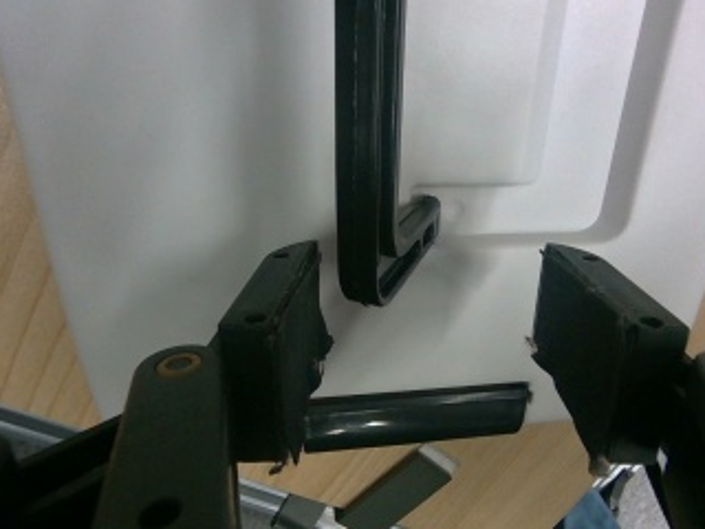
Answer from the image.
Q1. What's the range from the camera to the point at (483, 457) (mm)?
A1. around 183 mm

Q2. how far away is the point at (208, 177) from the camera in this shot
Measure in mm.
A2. around 132 mm

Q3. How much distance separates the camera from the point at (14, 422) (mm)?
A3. around 154 mm

